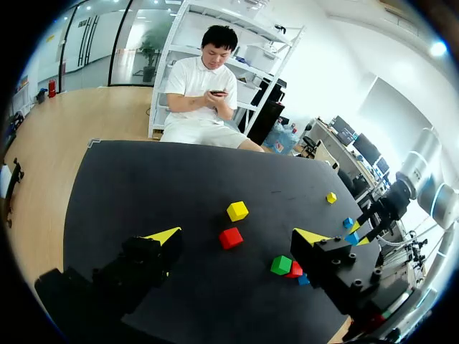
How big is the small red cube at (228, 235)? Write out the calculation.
Real size ≈ 3.2 cm
Opposite edges: (226, 230), (234, 246)
Apparent size = √((234 − 226)² + (246 − 230)²) = 18 px
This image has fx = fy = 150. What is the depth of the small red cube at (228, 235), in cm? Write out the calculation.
Distance from the camera = focal length × real size ÷ apparent size = 150 × 3.2 ÷ 18 = 26.7 cm
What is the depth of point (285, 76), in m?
1.873
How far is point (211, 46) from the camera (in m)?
0.554
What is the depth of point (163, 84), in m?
1.156
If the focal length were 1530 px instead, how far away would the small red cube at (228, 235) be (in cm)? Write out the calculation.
Distance from the camera = focal length × real size ÷ apparent size = 1530 × 3.2 ÷ 18 = 272.0 cm
